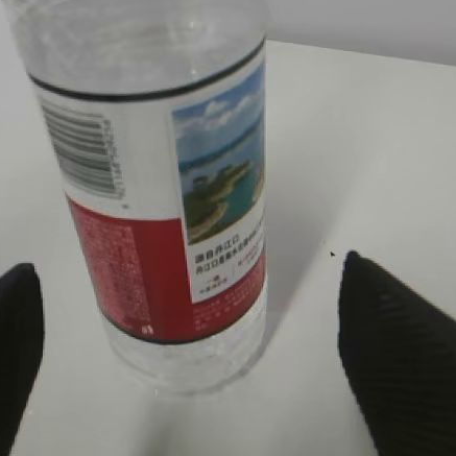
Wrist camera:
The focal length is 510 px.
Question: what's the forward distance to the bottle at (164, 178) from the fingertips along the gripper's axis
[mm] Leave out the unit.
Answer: 16

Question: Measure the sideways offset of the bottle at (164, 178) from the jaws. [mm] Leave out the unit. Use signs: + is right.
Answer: -6

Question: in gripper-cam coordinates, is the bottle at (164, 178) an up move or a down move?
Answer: up

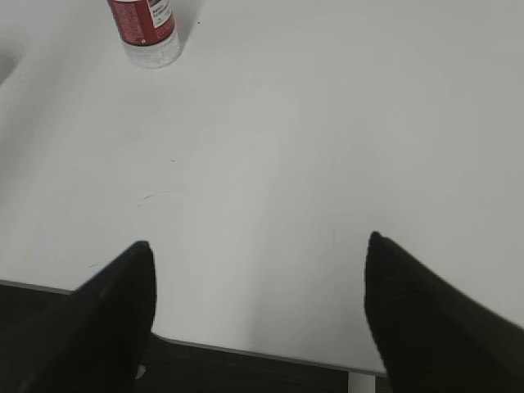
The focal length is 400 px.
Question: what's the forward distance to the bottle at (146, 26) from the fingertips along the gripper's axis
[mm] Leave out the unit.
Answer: 353

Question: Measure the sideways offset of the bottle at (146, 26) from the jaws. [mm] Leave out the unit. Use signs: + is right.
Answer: -111

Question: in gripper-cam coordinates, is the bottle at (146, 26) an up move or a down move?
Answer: up

